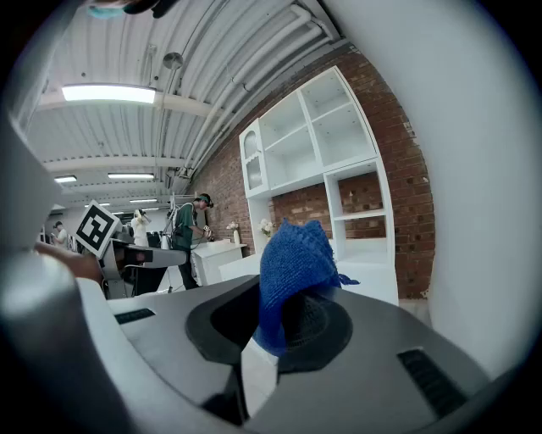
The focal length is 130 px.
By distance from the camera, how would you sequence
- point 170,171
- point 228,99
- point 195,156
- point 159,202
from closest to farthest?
point 228,99, point 195,156, point 170,171, point 159,202

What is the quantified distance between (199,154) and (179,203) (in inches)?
58.34

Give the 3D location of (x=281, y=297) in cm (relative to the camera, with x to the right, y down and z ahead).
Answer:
(0.6, 5.4, 7.6)

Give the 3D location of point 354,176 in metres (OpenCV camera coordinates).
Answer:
(0.573, -0.264, 0.801)

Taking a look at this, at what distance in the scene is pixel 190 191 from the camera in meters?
3.88

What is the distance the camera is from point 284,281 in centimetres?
7.5

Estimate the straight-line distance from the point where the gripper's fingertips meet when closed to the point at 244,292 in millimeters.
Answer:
32

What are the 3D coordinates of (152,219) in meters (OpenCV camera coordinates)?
(-4.173, 0.199, 3.535)

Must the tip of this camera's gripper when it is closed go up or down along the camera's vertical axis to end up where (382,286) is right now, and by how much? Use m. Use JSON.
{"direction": "down", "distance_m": 0.215}

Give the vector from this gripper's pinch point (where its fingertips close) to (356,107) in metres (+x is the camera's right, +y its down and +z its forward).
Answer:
(0.432, -0.599, 0.369)

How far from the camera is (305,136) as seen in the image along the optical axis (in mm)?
795

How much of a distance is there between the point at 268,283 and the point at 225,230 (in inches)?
90.24

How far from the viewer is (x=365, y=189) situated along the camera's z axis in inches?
29.99

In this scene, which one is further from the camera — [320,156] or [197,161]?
[197,161]

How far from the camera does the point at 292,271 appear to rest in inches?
2.83

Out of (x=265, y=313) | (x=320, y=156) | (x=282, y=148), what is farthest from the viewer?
(x=282, y=148)

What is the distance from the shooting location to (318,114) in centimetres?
77.6

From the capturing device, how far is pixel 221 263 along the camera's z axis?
1.45m

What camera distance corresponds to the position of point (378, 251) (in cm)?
63.2

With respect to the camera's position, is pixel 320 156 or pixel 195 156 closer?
pixel 320 156

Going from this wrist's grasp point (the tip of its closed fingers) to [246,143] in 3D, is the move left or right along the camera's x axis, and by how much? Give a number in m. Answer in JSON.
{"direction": "left", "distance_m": 0.232}

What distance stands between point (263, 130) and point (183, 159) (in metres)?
3.08

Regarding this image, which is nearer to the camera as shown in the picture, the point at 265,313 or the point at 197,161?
the point at 265,313

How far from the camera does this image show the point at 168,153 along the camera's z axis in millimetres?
2427

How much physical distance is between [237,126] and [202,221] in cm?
218.1

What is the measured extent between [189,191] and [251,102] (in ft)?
12.27

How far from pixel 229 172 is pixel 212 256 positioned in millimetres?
1302
